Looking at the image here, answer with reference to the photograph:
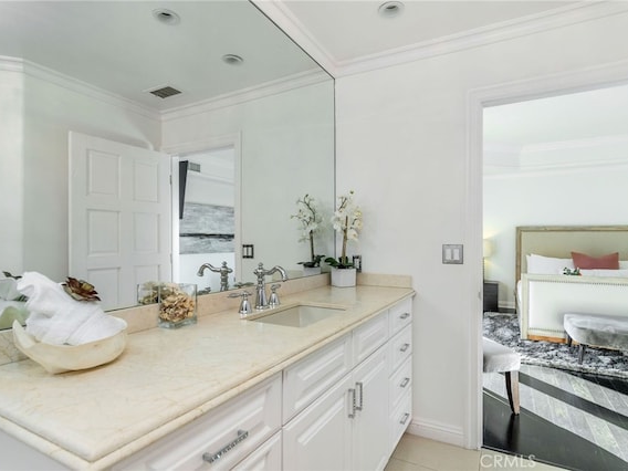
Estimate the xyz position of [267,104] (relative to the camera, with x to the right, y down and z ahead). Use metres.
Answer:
(-0.28, -0.80, 2.10)

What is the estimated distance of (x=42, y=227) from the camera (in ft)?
3.40

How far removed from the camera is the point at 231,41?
178cm

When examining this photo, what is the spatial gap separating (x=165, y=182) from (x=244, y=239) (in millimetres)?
563

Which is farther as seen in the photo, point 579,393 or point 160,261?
point 579,393

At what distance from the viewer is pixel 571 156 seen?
4800mm

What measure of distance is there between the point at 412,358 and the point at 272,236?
3.87 ft

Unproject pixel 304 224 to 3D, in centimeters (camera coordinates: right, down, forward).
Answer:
(-6, -7, 232)

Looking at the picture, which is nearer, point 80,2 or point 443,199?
point 80,2

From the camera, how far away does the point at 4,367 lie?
90cm

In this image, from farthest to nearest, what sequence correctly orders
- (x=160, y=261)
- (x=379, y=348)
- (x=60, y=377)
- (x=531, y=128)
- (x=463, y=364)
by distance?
(x=531, y=128) → (x=463, y=364) → (x=379, y=348) → (x=160, y=261) → (x=60, y=377)

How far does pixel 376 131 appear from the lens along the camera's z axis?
7.56 ft

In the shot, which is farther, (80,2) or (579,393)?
(579,393)

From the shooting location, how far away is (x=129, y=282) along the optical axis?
1.25 meters

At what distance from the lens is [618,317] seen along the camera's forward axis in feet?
10.7

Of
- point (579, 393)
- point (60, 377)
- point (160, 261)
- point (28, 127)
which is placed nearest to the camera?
point (60, 377)

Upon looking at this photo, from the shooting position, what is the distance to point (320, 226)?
95.4 inches

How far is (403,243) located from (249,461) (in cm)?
164

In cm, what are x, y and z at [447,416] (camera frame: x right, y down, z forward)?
(81, 110, 205)

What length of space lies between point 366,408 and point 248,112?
163cm

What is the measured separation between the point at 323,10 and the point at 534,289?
354cm

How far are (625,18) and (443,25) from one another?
2.84 feet

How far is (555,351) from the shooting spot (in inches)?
138
